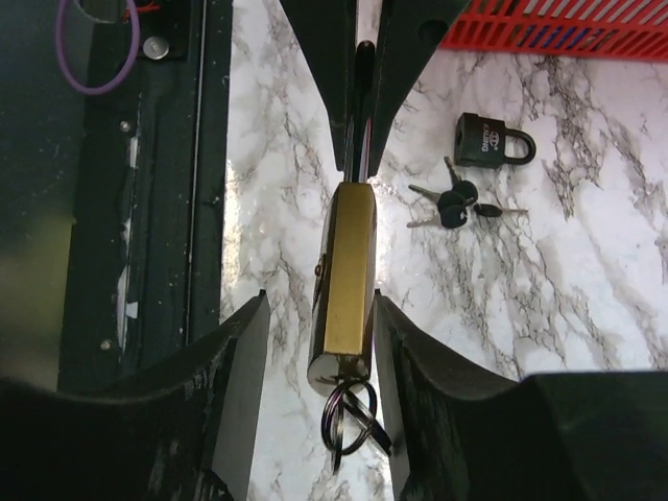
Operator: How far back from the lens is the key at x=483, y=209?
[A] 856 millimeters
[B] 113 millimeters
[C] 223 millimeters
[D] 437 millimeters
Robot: [D] 437 millimeters
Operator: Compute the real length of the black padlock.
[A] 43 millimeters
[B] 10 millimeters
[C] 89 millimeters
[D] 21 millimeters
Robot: [C] 89 millimeters
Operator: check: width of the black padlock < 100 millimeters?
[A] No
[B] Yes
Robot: [B] Yes
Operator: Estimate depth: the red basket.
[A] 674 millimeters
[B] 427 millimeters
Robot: [B] 427 millimeters
